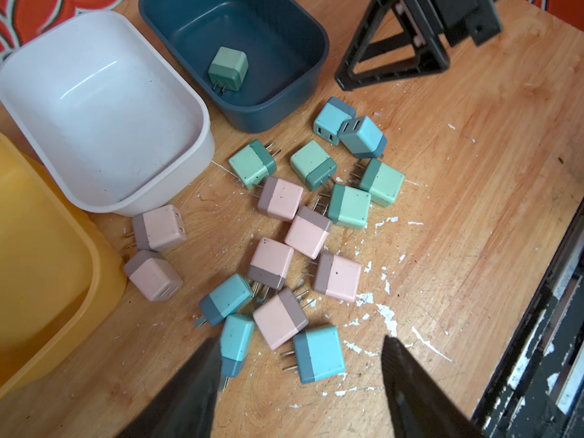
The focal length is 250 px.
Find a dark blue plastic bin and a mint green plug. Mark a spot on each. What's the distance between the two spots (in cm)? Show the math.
Dark blue plastic bin: pixel (258, 22), depth ≈ 39.4 cm
Mint green plug: pixel (382, 180), depth ≈ 29.7 cm
Difference across the image ≈ 29.2 cm
Depth difference = 39.4 - 29.7 = 9.7 cm
Total distance = √(difference across the image² + depth difference²) = √(29.2² + 9.7²) = 30.8 cm
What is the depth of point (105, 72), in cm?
35.9
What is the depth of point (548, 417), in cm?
25.5
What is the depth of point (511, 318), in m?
0.281
